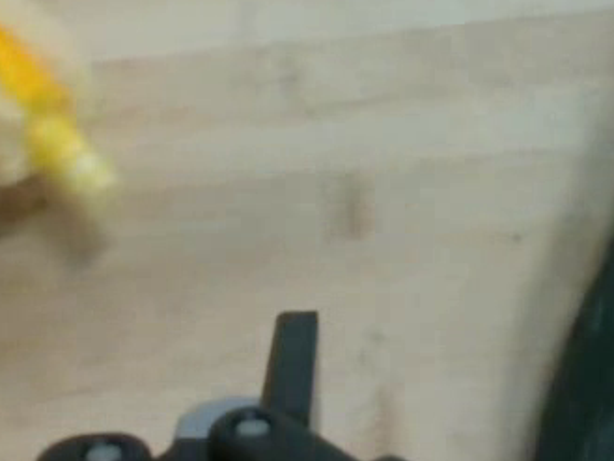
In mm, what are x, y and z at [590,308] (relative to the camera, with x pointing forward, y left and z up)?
(348, -88, -24)

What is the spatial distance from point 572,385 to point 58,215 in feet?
0.572

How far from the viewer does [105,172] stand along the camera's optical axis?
355 millimetres

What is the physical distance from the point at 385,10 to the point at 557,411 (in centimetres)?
14.8

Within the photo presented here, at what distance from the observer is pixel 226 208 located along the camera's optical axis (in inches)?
14.90

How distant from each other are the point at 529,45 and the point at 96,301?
16.9 centimetres

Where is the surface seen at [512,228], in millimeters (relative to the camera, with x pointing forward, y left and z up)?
(370, -68, 0)

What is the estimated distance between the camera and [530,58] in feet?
1.257

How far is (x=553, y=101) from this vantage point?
14.93 inches

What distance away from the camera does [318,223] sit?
37.5cm

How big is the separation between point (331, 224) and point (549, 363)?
0.273ft

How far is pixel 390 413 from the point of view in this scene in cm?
36.0

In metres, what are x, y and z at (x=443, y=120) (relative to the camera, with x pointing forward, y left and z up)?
(0.380, -0.046, 0.037)

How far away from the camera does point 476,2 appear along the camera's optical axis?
38.9 cm

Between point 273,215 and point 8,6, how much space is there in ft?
0.364

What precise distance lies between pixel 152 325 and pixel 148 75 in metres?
0.086

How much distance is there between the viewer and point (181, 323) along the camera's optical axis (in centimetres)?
37.1

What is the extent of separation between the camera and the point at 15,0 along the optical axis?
0.379 m
